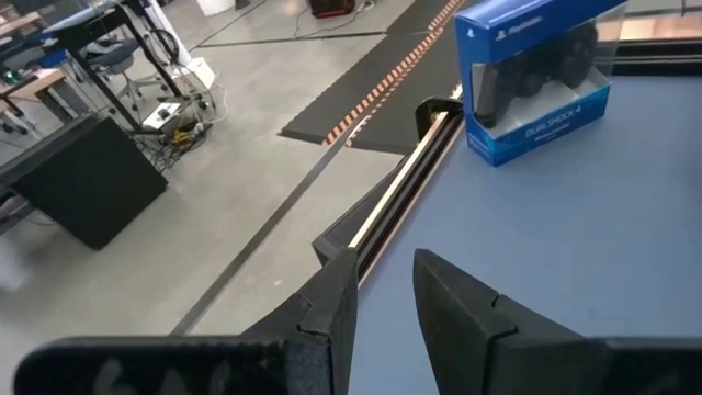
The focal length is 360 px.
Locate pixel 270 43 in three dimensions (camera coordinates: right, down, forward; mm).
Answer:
(-1087, -2054, 4586)

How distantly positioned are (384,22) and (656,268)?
4119 mm

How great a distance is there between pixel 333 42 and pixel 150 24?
1.804 metres

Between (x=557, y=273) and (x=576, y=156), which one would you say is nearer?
(x=557, y=273)

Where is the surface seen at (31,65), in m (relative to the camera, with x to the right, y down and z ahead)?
(-2.436, -1.031, 2.658)

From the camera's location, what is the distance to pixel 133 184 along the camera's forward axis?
2.626 metres

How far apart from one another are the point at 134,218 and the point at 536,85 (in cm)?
292.3

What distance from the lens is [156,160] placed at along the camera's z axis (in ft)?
10.390

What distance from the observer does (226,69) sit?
14.393ft

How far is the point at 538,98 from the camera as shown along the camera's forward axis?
474 millimetres

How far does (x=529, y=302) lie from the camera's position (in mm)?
357

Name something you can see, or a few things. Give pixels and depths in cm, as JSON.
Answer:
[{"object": "blue box", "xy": [532, 77], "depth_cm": 45.3}]

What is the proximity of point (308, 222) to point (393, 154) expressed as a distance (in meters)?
0.684

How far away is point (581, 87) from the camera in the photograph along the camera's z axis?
0.478 meters

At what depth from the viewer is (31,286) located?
2443mm

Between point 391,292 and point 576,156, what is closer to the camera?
point 391,292

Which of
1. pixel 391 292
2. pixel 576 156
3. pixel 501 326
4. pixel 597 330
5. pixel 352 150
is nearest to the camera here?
pixel 501 326

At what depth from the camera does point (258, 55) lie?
4.408 meters
